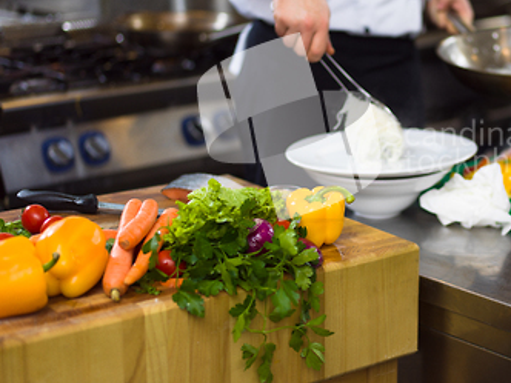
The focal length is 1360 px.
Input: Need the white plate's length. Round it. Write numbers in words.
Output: thirty centimetres
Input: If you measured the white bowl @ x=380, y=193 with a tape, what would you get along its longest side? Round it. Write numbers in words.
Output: twenty-one centimetres
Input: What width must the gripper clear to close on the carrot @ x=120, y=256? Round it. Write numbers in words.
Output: three centimetres
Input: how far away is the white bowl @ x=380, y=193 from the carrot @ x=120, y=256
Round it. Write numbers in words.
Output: fifty-two centimetres
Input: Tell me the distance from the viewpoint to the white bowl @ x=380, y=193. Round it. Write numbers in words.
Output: two hundred nine centimetres
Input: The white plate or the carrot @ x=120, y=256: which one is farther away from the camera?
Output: the white plate
